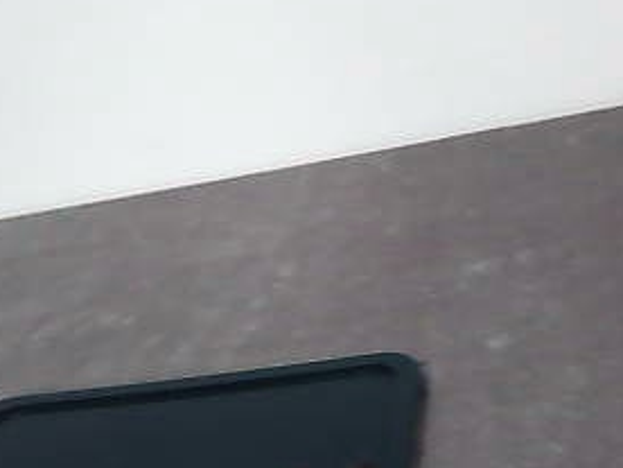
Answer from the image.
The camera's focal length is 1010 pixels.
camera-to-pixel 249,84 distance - 79.0 cm
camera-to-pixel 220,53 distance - 78.1 cm
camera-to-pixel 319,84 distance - 78.1 cm
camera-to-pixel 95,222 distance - 82.3 cm
